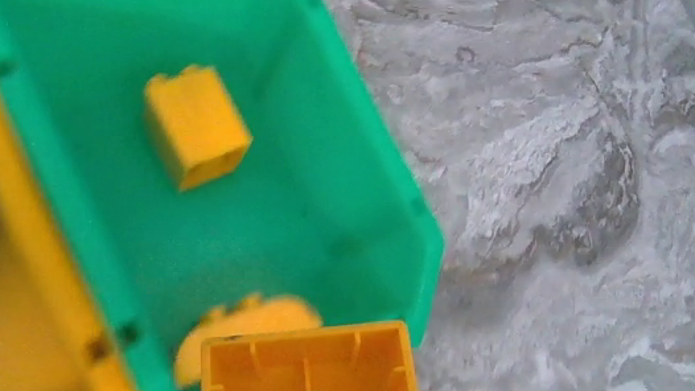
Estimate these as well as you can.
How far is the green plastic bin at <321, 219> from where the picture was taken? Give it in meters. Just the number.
0.251
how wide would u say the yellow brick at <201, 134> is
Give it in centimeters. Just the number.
3.8
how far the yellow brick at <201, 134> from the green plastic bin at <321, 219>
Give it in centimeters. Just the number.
6.9
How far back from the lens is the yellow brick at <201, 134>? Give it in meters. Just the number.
0.218
